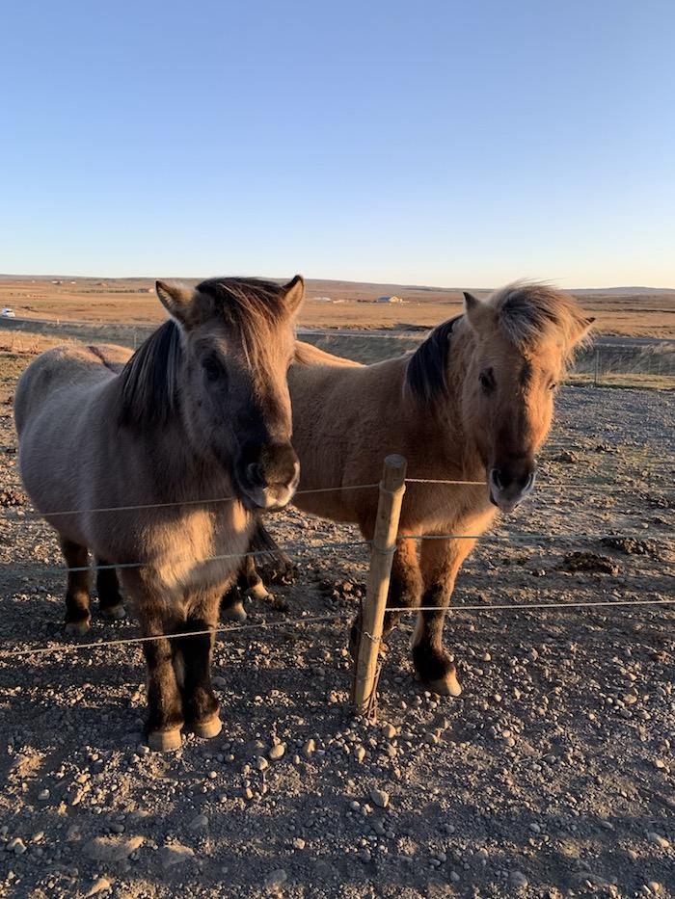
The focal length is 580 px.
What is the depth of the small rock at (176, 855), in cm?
256.1
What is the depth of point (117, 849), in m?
2.586
